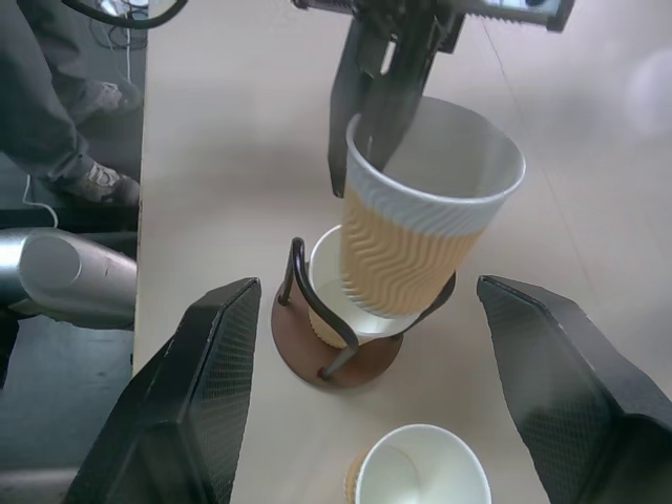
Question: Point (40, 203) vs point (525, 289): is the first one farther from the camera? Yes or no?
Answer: Yes.

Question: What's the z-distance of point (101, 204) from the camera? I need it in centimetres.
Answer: 109.0 cm.

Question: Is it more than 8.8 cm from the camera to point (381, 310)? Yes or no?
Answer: Yes.

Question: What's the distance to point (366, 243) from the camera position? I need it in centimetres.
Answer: 16.9 cm.

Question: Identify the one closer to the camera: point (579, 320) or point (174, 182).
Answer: Point (579, 320).

